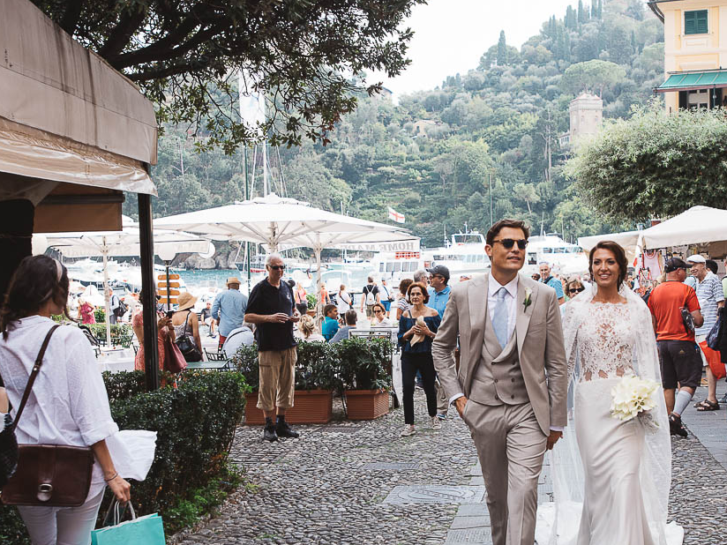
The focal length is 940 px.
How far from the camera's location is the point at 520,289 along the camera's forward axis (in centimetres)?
458

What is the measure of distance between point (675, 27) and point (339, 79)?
37.6m

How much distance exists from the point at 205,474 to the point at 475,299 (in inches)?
128

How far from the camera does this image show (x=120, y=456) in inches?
145

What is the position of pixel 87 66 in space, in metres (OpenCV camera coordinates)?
(-1.70, -1.27, 5.99)

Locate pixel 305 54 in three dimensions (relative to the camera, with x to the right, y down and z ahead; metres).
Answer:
(-0.54, -2.08, 9.07)

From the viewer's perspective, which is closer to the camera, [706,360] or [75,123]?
[75,123]

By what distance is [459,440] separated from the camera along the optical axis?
394 inches

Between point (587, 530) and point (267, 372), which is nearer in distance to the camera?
point (587, 530)

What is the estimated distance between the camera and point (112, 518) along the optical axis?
3.85 meters

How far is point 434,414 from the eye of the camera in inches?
449

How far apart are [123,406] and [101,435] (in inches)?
88.2

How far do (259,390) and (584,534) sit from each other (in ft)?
19.7

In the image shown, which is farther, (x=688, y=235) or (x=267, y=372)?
(x=688, y=235)

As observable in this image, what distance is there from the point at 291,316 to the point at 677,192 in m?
19.8

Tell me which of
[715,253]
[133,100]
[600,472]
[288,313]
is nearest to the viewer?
[600,472]

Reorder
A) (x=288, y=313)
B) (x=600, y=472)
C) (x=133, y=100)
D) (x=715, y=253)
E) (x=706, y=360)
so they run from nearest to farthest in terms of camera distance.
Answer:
(x=600, y=472) → (x=133, y=100) → (x=288, y=313) → (x=706, y=360) → (x=715, y=253)

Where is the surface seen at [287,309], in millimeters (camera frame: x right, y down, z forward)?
(-800, 398, 10001)

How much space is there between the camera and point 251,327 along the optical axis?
544 inches

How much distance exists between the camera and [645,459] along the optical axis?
16.4ft

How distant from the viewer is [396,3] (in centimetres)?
843

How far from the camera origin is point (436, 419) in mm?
11376

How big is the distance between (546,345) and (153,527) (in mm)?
2058
